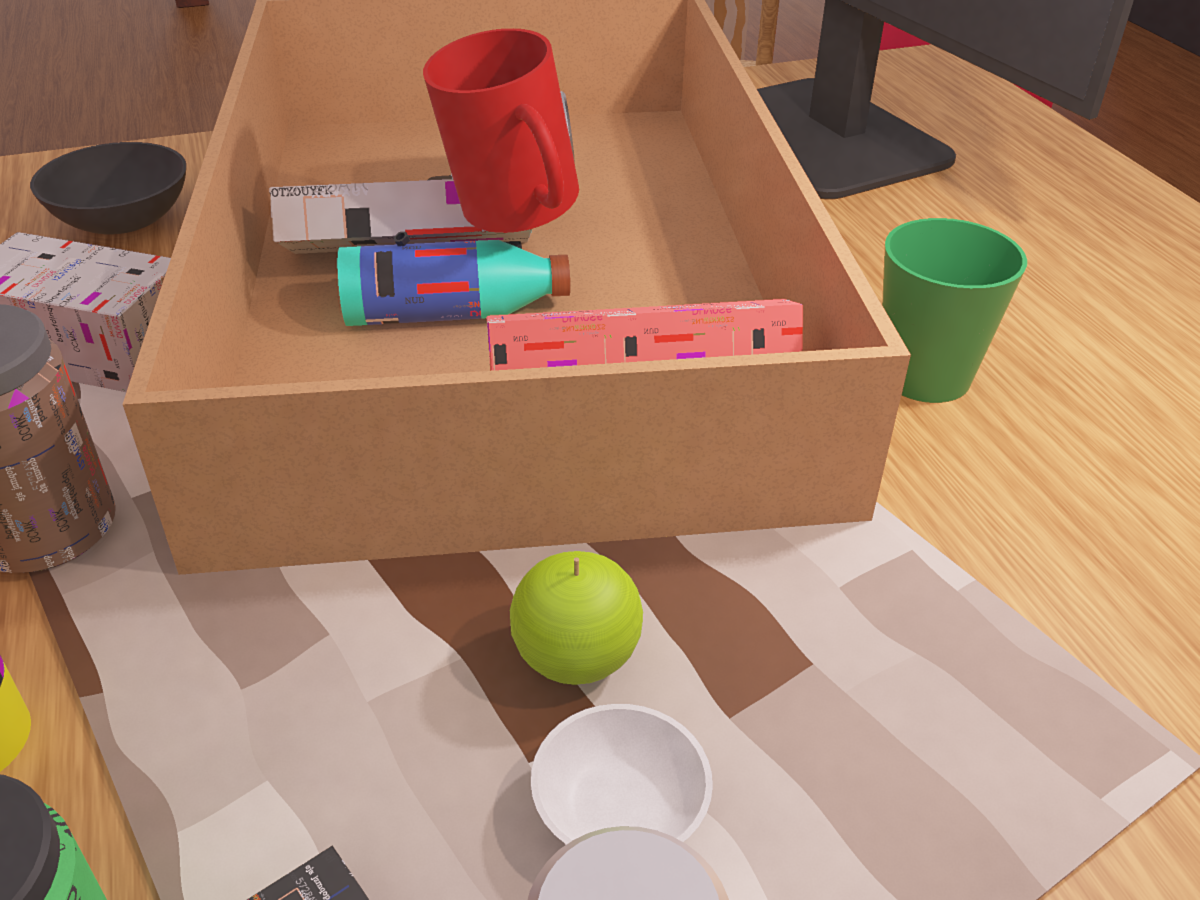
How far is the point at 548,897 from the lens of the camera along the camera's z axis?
353mm

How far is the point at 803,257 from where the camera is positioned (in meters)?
0.735

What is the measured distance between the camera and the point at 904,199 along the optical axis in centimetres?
98.5

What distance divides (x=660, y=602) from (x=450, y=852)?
0.180m

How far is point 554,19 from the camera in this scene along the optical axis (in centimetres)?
103.8

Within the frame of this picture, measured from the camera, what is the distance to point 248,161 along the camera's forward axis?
2.824 ft

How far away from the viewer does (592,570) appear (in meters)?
0.546

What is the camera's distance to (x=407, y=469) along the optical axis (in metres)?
0.596

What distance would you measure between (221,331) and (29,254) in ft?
0.515

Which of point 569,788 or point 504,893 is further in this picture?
point 569,788

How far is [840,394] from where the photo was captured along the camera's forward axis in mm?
599

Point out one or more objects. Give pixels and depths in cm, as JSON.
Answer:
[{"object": "mug", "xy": [503, 128], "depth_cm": 70.4}, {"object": "monitor", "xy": [975, 31], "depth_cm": 86.6}]

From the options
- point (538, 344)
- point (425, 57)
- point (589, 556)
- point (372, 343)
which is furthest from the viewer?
point (425, 57)

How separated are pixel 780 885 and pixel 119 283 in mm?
555

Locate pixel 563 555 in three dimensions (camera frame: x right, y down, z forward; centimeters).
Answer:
(-1.8, 5.3, 55.9)

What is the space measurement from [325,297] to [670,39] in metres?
0.448

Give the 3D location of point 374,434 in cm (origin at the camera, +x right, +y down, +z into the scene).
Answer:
(-11.7, -0.8, 57.8)

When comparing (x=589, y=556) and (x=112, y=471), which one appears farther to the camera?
(x=112, y=471)
